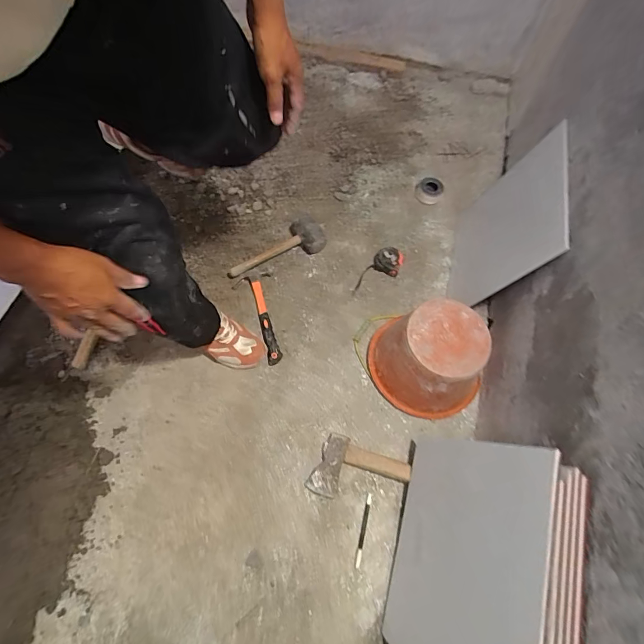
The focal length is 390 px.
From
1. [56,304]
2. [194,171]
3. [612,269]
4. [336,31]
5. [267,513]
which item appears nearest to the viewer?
[56,304]

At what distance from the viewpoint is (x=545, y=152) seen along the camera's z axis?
999 mm

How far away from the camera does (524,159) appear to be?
1108mm

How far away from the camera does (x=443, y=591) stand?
77.5cm

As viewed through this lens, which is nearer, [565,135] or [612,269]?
[612,269]

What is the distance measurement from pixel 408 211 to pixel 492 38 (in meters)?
0.86

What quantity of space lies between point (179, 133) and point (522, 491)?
0.90 m

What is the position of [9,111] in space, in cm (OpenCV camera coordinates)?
(-32.1, -21.7, 39.8)

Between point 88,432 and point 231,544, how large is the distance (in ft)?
1.43

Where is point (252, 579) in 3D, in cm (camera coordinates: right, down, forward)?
(-14.7, 54.6, 81.9)

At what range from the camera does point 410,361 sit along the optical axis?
0.85m

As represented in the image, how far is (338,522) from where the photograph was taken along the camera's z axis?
863mm

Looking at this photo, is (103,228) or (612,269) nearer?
(103,228)

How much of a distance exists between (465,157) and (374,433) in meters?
1.07

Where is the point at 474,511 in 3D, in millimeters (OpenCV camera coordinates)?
(328, 408, 831)

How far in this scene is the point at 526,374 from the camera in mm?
790

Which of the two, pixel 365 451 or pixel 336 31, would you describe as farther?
pixel 336 31

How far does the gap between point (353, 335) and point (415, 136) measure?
86.1 centimetres

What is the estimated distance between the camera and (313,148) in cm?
140.6

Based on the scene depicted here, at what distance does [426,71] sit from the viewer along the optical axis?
163.4 centimetres

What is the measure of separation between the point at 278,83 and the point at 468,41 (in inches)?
57.03

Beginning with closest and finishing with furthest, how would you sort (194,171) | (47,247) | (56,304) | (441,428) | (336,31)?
1. (47,247)
2. (56,304)
3. (441,428)
4. (194,171)
5. (336,31)

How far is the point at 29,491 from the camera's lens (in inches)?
32.99
